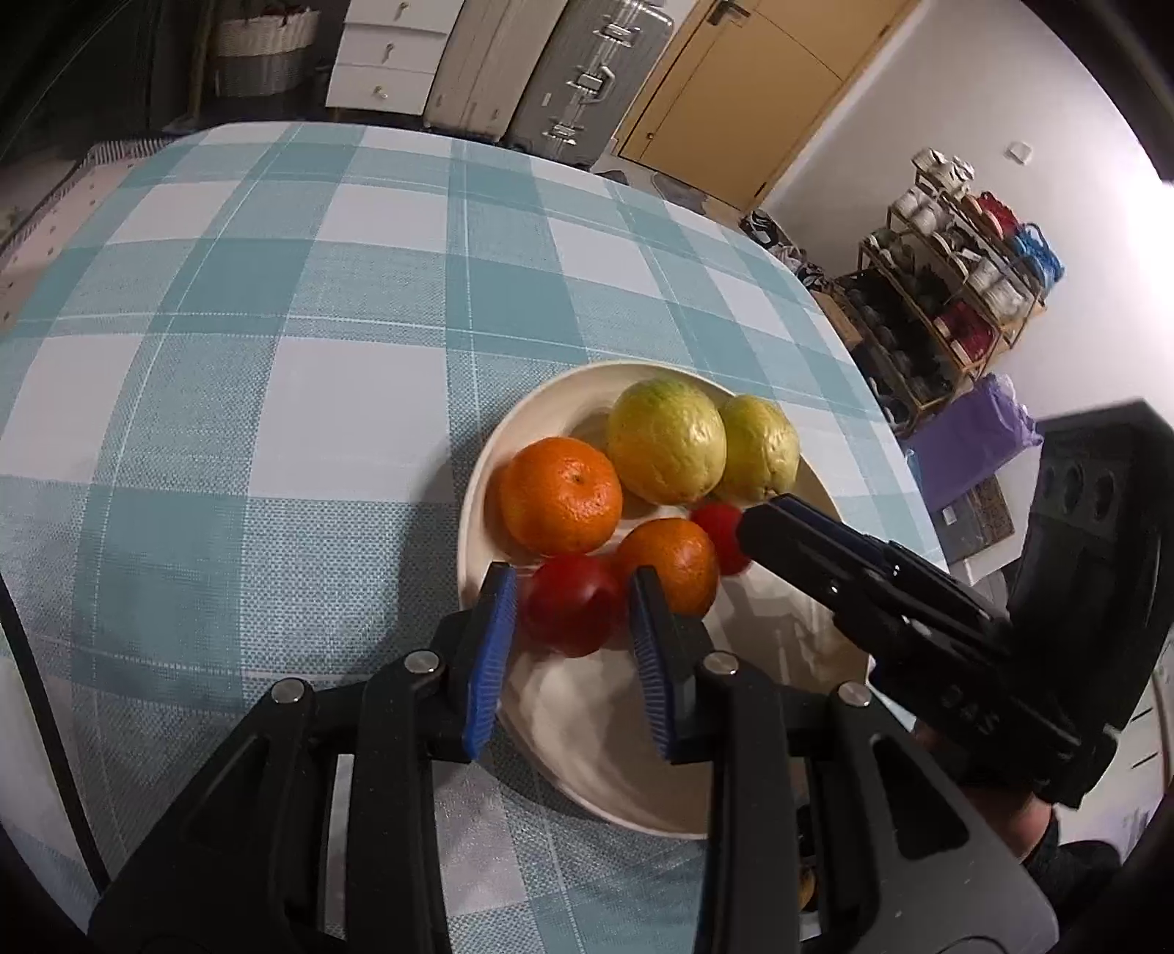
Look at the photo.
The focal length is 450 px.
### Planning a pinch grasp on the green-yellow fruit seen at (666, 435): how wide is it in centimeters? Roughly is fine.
5 cm

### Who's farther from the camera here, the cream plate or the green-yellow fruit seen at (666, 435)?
the green-yellow fruit

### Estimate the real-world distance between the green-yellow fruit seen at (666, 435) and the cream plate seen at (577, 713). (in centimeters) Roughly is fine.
12 cm

